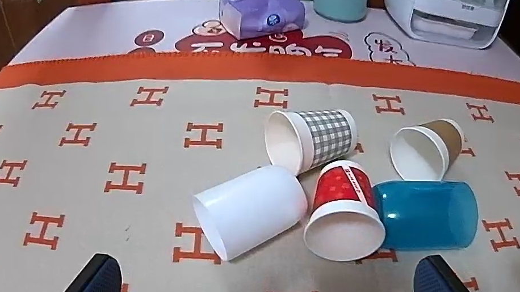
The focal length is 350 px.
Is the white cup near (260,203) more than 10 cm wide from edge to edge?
No.
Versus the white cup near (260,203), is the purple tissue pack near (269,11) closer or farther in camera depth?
Farther.
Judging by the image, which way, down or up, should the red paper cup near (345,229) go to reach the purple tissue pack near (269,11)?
Up.
